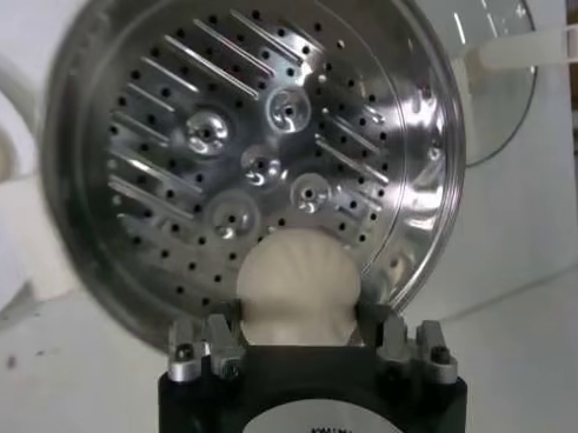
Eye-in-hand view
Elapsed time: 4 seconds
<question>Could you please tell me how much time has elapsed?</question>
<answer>The elapsed time is 4 seconds.</answer>
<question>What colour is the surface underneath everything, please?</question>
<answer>White or off-white</answer>
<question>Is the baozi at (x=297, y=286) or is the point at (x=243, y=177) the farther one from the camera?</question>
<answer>The point at (x=243, y=177)</answer>
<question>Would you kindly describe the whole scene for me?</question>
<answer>A gripper with a black body and grey metal parts reaches in from the bottom of the view, with a pale rounded item between its jaws. Beyond it is a shiny round metal pan with holes and slots in its base, standing on a light surface. Part of a clear, round-edged object, which looks like a glass lid, can be seen at the upper right.</answer>
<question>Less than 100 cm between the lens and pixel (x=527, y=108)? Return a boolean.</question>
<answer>True</answer>
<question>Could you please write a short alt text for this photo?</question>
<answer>A robot gripper holds a pale, rounded bun-like item over a perforated metal steamer pan.</answer>
